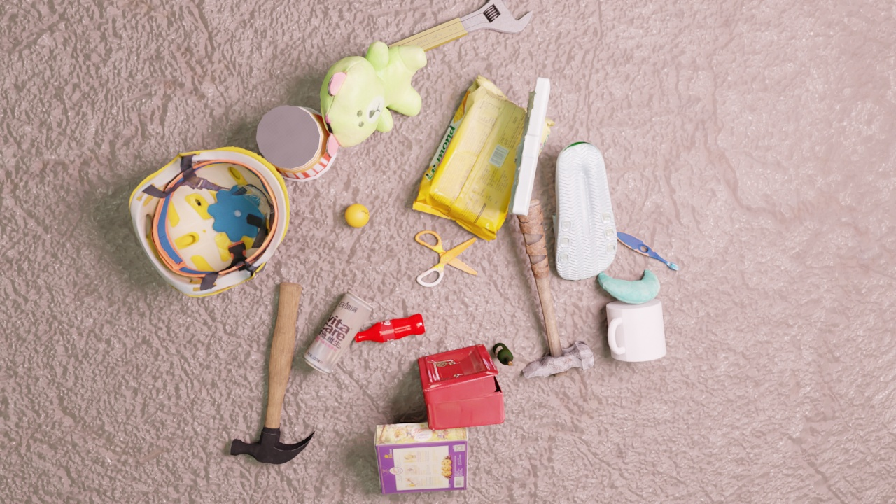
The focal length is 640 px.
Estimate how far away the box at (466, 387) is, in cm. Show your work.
Opposite edges: (455, 349), (468, 427)
True size ≈ 12.9 cm
Apparent size = √((468 − 455)² + (427 − 349)²) = 79 px
Distance = focal length × true size ÷ apparent size = 640 × 12.9 ÷ 79 = 104.5 cm
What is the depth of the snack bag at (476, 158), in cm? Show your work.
Opposite edges: (488, 78), (430, 214)
True size ≈ 24.5 cm
Apparent size = √((488 − 430)² + (214 − 78)²) = 148 px
Distance = focal length × true size ÷ apparent size = 640 × 24.5 ÷ 148 = 105.9 cm
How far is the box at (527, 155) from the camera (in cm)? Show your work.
Opposite edges: (544, 77), (516, 214)
True size ≈ 21.1 cm
Apparent size = √((544 − 516)² + (214 − 77)²) = 140 px
Distance = focal length × true size ÷ apparent size = 640 × 21.1 ÷ 140 = 96.5 cm
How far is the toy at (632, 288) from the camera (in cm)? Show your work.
Opposite edges: (600, 285), (659, 282)
True size ≈ 10.3 cm
Apparent size = √((659 − 600)² + (285 − 282)²) = 59 px
Distance = focal length × true size ÷ apparent size = 640 × 10.3 ÷ 59 = 111.7 cm
